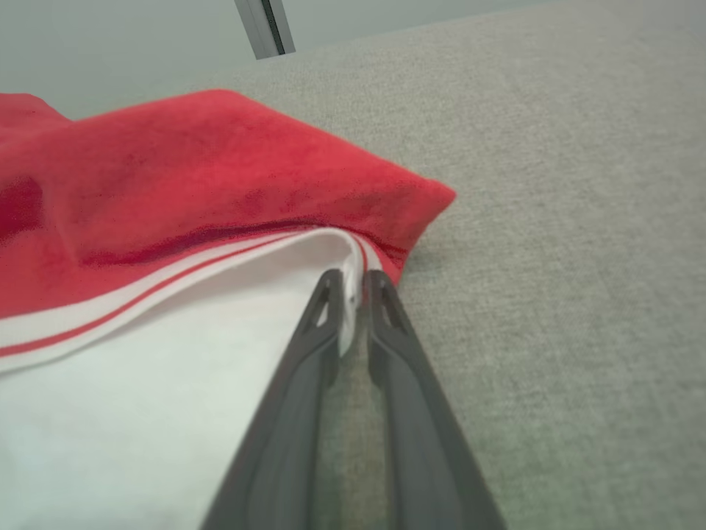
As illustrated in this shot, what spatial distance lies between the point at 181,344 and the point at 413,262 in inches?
3.14

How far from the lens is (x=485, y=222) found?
0.421 feet

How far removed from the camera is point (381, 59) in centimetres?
23.8

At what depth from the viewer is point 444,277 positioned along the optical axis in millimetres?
118

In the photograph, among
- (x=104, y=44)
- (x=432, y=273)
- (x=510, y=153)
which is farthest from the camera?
(x=104, y=44)

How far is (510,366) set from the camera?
0.098 m

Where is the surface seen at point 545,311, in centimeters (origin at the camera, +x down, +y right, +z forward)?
(1.4, 5.7, 10.5)

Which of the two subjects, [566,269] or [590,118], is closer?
[566,269]

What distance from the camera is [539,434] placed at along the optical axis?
0.289 ft

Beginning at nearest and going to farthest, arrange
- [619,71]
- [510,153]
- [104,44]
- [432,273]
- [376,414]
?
[376,414] < [432,273] < [510,153] < [619,71] < [104,44]

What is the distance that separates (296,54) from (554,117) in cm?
20.5

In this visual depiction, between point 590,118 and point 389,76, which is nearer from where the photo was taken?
point 590,118

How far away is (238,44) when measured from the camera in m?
0.551

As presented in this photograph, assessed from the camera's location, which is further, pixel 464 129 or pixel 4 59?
pixel 4 59

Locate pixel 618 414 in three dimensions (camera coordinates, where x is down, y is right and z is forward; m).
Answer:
(0.038, 0.066, 0.087)

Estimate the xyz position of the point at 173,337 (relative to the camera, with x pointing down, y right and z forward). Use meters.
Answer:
(0.023, -0.057, 0.115)

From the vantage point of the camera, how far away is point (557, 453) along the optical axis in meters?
0.085

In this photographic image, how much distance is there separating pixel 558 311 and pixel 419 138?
10.0 centimetres

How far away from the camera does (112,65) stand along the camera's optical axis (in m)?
0.566

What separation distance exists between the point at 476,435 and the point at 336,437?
3.6 cm

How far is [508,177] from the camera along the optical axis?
0.460 ft

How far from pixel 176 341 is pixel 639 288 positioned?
5.64 inches

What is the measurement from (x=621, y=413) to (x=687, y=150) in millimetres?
116
